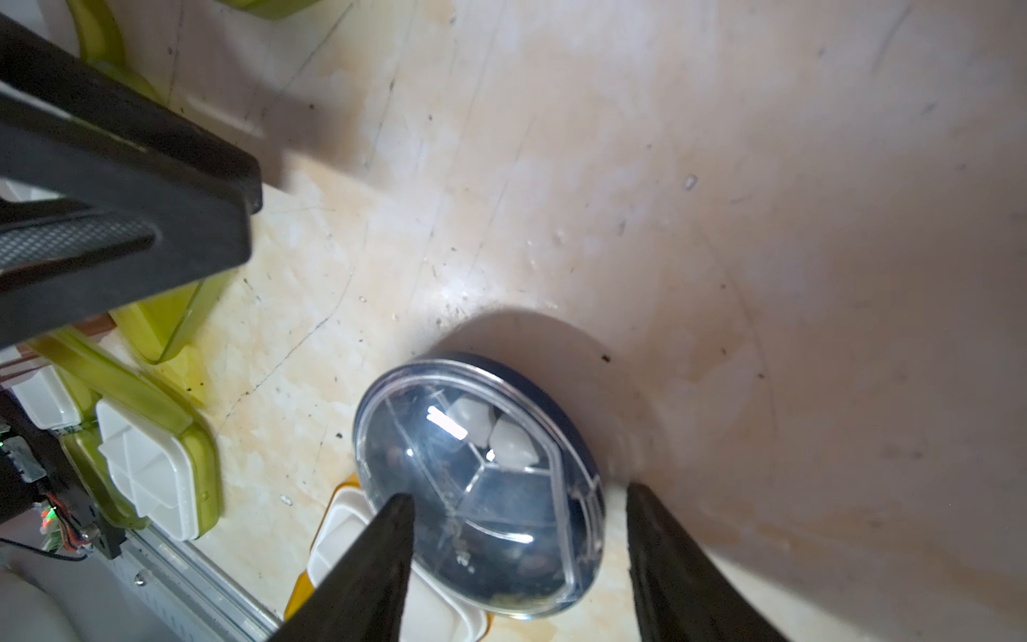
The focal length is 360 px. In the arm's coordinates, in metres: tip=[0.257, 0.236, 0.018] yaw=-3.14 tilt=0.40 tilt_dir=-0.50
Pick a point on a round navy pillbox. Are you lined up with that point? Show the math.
Round navy pillbox: at (477, 472)
Where the gripper would land: (520, 515)
Error right in the image ≈ -0.012 m
Error up in the image ≈ 0.009 m
Image right, in the arm's axes = (cos(yaw), sin(yaw)) = (cos(-3.14), sin(-3.14)) = (-1.000, -0.002)
Image up, in the arm's axes = (-sin(yaw), cos(yaw)) = (0.002, -1.000)
Move = error right × image right + error up × image up = -0.012 × (-1.000, -0.002) + 0.009 × (0.002, -1.000) = (0.012, -0.009) m
New position = tip + move = (0.257, 0.236) + (0.012, -0.009) = (0.269, 0.227) m
Length of the move = √(0.012² + (-0.009)²) = 0.015 m
Lined up (within 0.02 m)? 0.015 < 0.02, so yes
